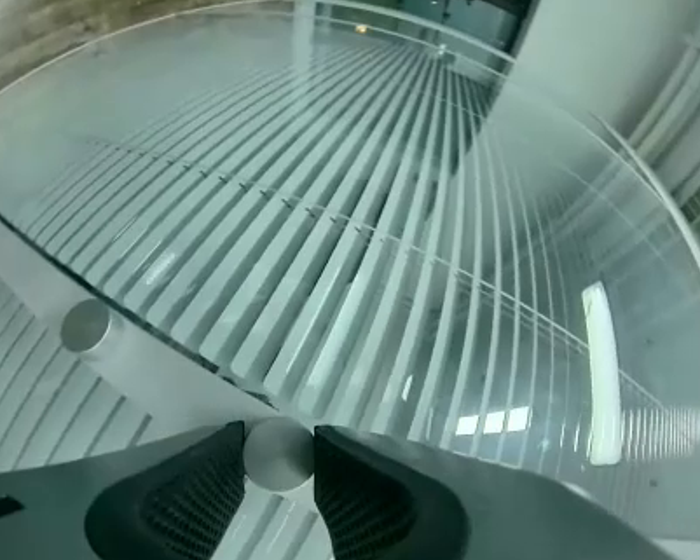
Which is further off, the surface at (337, 220) or the surface at (472, 348)?
Answer:
the surface at (337, 220)
Could you estimate how far the surface at (336, 245) is from the camera? Answer in millimetres.
Answer:
211 mm
What distance separates the surface at (208, 276) from the camera? Answer in millimetres.
Answer:
164 mm
